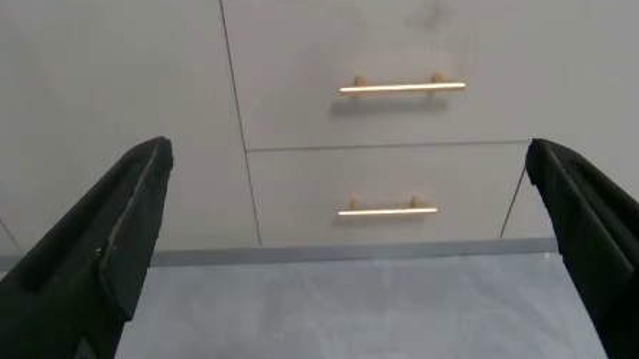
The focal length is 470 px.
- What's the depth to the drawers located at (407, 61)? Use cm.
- 56.4 centimetres
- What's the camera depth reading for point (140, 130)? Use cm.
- 61.3 centimetres
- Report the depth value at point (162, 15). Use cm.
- 50.2 centimetres
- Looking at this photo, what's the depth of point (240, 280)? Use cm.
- 86.3 centimetres
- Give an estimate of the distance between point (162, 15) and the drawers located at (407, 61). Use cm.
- 28.5 centimetres
